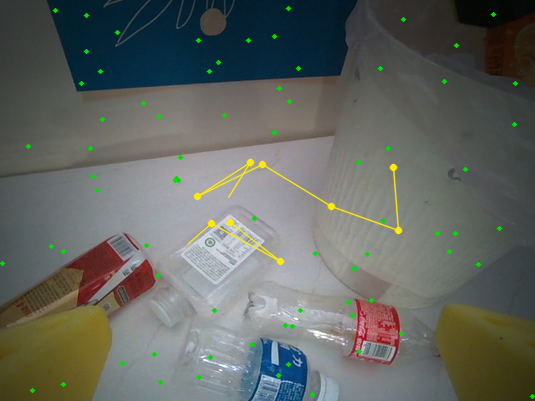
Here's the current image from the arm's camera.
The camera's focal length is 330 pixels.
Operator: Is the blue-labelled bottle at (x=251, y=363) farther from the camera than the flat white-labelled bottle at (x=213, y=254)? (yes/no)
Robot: no
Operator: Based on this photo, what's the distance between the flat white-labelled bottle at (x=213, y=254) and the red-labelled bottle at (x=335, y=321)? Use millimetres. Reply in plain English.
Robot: Straight line: 154 millimetres.
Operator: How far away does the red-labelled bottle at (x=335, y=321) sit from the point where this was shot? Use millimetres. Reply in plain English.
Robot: Roughly 347 millimetres.
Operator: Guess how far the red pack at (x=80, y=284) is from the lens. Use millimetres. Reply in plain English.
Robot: The depth is 325 millimetres.
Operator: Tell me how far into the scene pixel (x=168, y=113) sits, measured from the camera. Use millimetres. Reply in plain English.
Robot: Estimated at 518 millimetres.
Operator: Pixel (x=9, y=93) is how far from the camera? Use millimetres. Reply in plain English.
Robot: Its depth is about 421 millimetres.
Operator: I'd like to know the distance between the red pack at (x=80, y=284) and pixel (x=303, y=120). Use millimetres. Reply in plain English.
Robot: Best guess: 459 millimetres.
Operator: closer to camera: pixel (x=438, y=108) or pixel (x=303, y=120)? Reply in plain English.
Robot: I'd say pixel (x=438, y=108).
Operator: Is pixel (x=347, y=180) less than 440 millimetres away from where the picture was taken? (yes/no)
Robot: yes
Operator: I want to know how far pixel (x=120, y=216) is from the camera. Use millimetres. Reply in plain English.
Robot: The camera is 467 millimetres from pixel (x=120, y=216).
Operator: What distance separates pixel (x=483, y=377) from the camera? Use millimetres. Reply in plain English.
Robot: I'd estimate 76 millimetres.
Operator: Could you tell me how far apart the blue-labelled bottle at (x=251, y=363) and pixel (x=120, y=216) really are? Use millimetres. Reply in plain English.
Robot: It's about 279 millimetres.
